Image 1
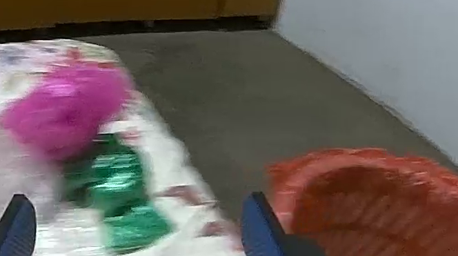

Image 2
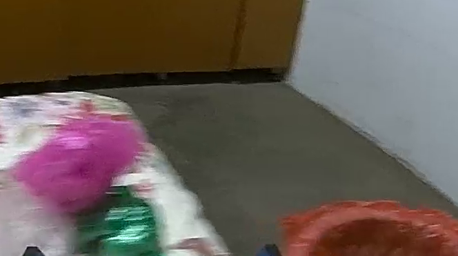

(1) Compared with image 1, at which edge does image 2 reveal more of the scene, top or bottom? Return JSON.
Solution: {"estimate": "top"}
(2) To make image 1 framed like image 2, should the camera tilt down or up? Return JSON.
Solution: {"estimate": "up"}
